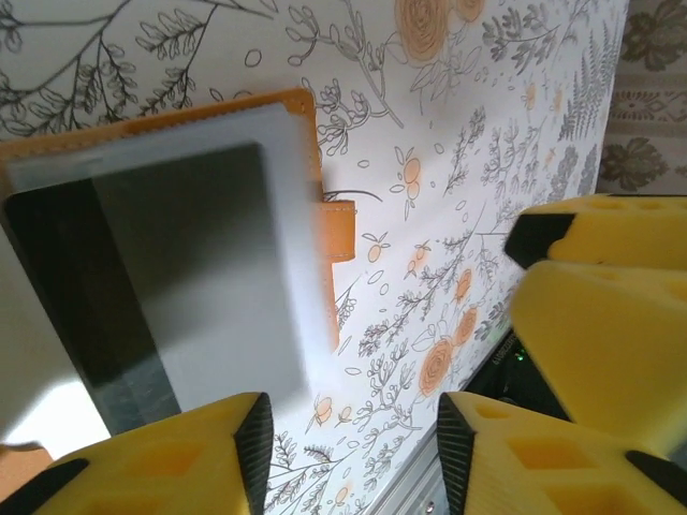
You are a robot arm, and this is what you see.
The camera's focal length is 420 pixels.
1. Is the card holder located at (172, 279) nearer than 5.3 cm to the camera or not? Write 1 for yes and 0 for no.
0
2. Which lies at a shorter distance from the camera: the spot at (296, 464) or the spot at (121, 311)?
Going with the spot at (121, 311).
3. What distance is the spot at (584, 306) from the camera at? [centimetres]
8.2 cm.
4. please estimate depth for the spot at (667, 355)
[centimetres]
That's 6.8 cm.
